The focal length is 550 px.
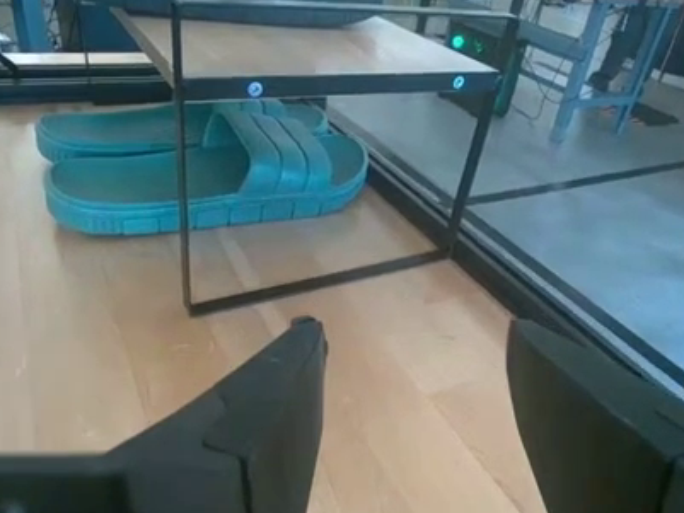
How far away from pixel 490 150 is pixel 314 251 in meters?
2.594

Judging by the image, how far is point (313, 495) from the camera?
254mm

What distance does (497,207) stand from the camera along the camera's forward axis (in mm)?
2342

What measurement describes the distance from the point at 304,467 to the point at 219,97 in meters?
0.222

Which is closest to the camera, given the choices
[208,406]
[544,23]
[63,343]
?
[208,406]

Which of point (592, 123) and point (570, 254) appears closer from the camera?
point (570, 254)

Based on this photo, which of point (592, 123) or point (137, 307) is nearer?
point (137, 307)

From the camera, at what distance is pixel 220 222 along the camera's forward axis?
43.2 centimetres

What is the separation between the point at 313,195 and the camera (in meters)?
0.448

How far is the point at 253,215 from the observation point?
0.439 meters

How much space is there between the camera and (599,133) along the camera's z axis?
325.4 centimetres

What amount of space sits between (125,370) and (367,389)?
13.4 centimetres

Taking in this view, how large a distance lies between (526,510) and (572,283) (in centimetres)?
181.4

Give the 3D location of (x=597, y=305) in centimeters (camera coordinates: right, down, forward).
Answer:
(87.0, 16.8, 182.6)

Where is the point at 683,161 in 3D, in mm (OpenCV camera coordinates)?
(1951, -547, 3046)

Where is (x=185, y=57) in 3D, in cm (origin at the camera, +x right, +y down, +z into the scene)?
(-7.8, -10.0, 28.0)

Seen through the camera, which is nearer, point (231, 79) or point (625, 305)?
point (231, 79)

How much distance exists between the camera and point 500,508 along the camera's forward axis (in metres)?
0.256

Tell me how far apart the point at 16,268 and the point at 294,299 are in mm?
182

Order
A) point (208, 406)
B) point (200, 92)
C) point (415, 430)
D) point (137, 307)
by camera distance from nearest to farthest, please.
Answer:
point (208, 406), point (200, 92), point (415, 430), point (137, 307)

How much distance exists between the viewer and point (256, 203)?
43.3 centimetres

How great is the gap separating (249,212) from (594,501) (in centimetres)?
38.3

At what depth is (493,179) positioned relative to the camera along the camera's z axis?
2567 millimetres
